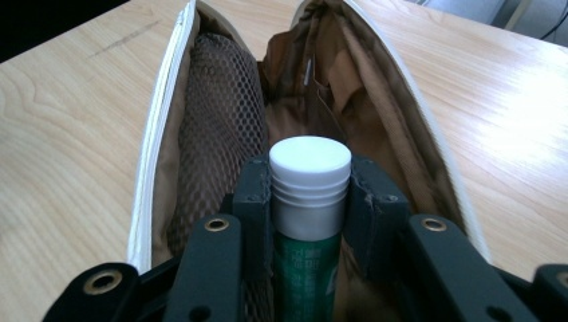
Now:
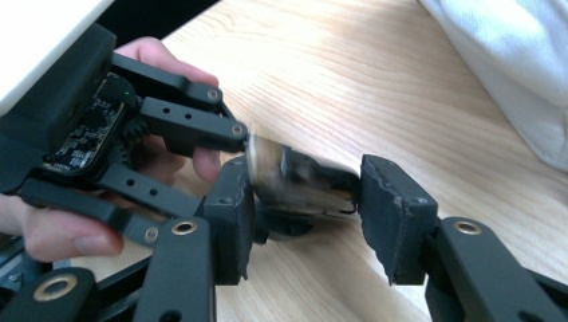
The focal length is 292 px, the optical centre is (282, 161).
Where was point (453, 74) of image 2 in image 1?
hidden
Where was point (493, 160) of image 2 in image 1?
out of view
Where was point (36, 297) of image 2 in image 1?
on the gripper
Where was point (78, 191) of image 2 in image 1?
out of view
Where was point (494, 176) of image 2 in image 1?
out of view
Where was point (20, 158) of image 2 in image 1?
out of view
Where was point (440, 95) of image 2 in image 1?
hidden
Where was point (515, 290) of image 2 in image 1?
on the gripper
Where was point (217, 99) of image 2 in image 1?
moved
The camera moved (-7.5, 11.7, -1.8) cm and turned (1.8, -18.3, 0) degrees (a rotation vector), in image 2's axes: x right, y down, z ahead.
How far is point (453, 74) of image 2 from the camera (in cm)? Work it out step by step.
Match in image 1: hidden, so can't triangulate
Depth by eye ≈ 19.0 cm
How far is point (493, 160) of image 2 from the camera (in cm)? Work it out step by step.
Match in image 1: out of view, so can't triangulate
Depth by eye ≈ 14.7 cm
